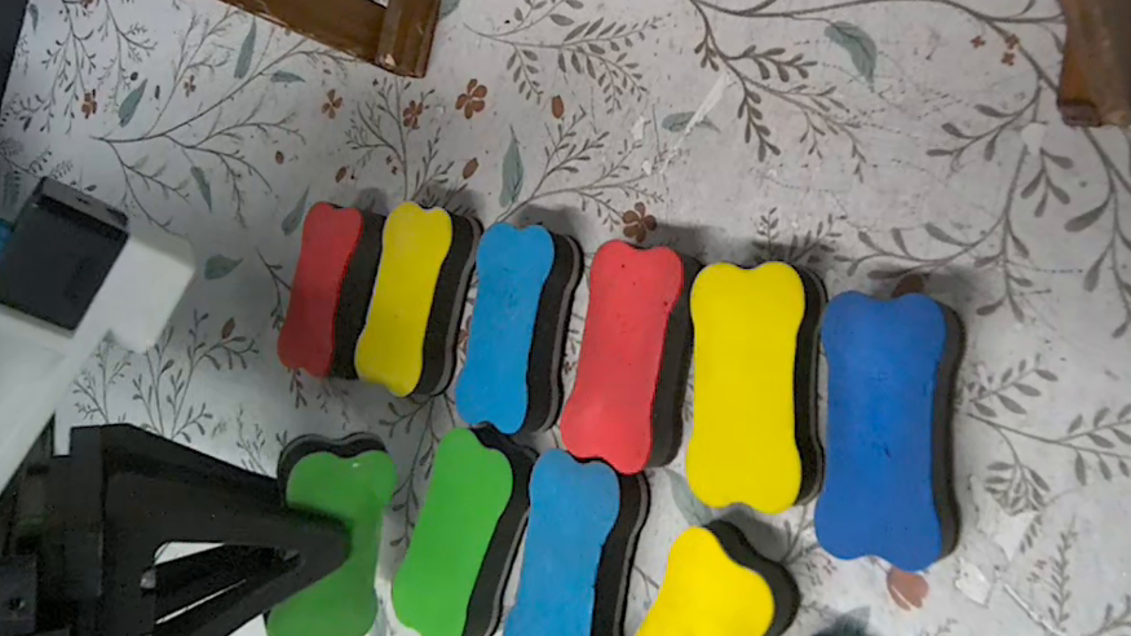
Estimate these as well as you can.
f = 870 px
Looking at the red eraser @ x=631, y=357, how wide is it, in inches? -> Roughly 1.5 inches
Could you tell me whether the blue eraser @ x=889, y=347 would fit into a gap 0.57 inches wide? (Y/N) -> N
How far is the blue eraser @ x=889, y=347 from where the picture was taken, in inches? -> Roughly 9.8 inches
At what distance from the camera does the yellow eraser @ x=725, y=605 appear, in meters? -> Roughly 0.262 meters
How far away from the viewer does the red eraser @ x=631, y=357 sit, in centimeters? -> Roughly 29.4 centimeters
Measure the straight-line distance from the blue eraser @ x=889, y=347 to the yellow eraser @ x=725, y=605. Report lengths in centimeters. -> Roughly 8.8 centimeters
